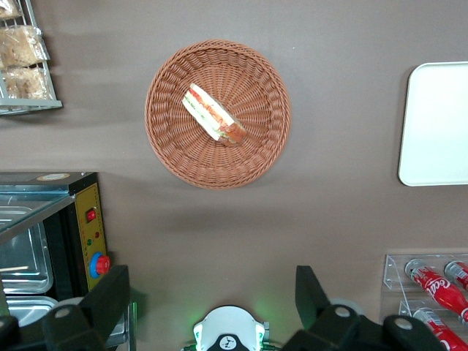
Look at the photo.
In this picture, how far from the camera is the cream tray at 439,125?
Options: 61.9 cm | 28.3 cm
61.9 cm
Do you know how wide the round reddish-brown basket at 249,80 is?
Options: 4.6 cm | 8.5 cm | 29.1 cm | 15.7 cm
29.1 cm
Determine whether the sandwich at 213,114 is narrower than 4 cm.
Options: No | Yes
No
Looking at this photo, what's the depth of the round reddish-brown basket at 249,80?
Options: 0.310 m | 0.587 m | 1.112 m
0.587 m
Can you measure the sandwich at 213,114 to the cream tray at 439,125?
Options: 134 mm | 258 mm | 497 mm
497 mm
